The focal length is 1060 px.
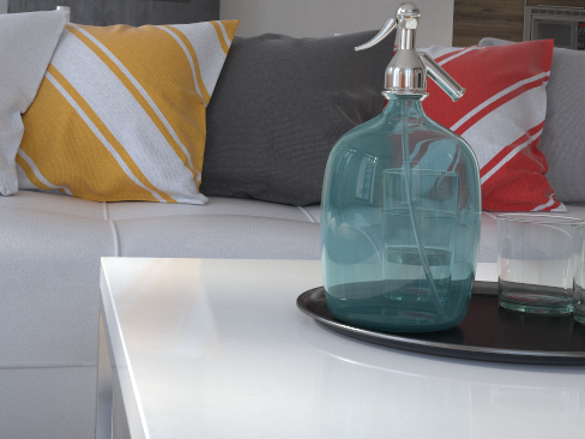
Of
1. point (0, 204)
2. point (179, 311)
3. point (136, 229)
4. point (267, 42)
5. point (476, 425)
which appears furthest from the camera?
point (267, 42)

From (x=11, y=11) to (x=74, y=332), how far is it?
20.2 ft

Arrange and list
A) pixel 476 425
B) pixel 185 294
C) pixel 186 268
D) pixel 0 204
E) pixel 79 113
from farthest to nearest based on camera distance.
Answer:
pixel 79 113
pixel 0 204
pixel 186 268
pixel 185 294
pixel 476 425

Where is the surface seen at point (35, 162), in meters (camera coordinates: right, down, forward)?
(-0.53, -0.12, 2.18)

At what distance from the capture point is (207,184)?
2278 millimetres

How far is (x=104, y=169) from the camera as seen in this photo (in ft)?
7.10

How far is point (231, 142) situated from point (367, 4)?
6.12 m

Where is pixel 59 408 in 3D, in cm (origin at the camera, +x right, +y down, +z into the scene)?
(-35, 28, 159)

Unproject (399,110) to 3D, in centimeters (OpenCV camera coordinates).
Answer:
(9, -9, 86)

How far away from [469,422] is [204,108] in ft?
5.69

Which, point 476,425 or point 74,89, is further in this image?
point 74,89

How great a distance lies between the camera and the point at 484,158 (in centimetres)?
233

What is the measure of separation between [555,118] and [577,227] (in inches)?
65.1

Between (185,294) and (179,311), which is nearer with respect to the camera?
(179,311)

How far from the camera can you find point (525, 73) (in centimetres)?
246

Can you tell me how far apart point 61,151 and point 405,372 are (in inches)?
61.4

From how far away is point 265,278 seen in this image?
110 centimetres

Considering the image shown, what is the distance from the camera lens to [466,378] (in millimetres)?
710

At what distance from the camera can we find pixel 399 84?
85 centimetres

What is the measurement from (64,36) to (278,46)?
48 centimetres

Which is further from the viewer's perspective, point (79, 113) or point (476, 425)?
point (79, 113)

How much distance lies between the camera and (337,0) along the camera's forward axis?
8108mm

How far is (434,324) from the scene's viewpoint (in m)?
0.84
